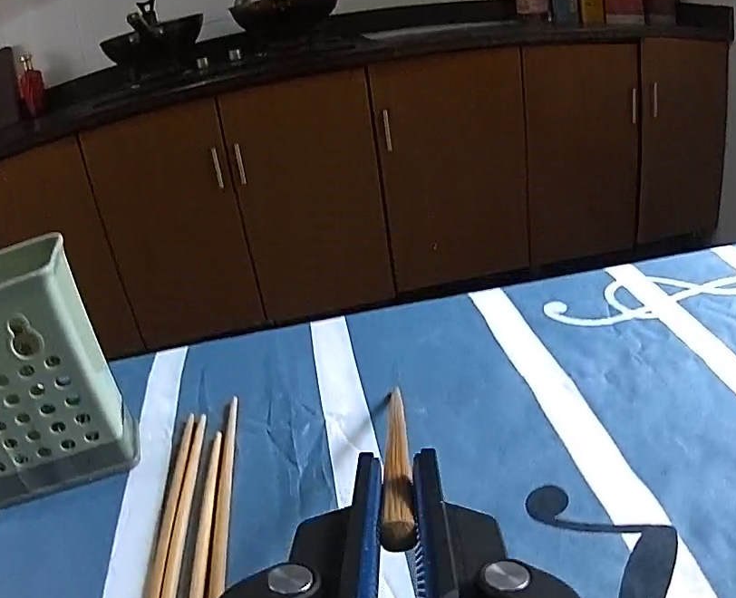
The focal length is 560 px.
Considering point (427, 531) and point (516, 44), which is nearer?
point (427, 531)

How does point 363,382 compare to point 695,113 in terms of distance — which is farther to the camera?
point 695,113

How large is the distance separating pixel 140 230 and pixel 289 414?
3.997 ft

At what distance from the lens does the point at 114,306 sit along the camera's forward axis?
149.3 centimetres

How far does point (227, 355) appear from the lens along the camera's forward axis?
42.5cm

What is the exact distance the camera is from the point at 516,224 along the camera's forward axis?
157.4 centimetres

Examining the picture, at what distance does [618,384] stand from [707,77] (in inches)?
62.89

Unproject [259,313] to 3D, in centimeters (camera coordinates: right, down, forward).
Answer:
(-30.9, 3.8, 158.4)

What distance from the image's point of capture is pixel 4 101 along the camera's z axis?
5.197 ft

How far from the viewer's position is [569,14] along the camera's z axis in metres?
1.65

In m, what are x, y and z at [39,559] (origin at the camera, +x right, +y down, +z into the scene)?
(-0.196, 0.148, 0.261)

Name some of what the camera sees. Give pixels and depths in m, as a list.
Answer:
- green perforated holder [13, 387]: 0.274 m

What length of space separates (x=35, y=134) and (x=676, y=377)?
4.882 feet

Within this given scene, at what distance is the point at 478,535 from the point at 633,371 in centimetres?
30.1

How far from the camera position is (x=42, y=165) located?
127.0 centimetres

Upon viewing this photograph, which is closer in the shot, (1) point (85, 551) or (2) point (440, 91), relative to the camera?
(1) point (85, 551)

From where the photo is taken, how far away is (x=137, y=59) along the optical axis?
4.577 feet

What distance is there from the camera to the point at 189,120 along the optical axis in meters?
1.30
